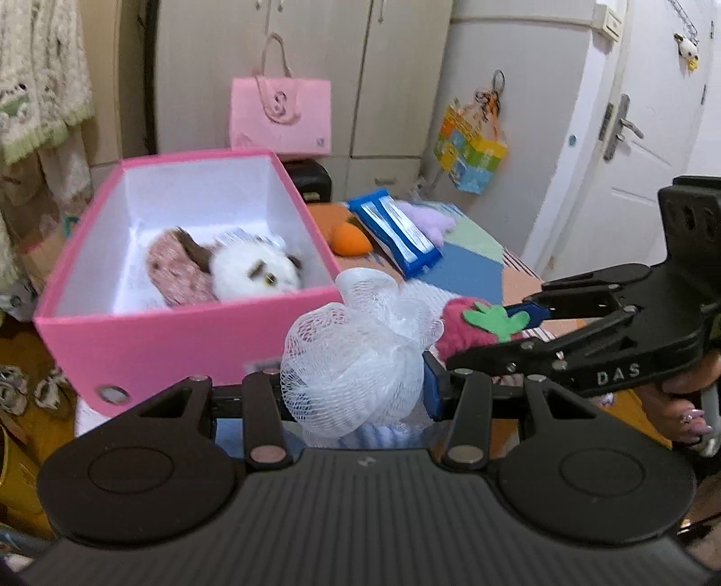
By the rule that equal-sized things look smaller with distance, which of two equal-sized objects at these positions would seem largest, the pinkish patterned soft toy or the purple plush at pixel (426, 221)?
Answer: the pinkish patterned soft toy
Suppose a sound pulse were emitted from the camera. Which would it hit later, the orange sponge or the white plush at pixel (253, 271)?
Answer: the orange sponge
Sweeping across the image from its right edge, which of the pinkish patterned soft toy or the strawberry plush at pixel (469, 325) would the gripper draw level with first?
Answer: the strawberry plush
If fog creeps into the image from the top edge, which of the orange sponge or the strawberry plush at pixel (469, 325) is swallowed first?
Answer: the orange sponge
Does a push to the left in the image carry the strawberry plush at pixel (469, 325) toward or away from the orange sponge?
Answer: toward
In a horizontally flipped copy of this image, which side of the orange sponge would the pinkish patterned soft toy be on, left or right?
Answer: right
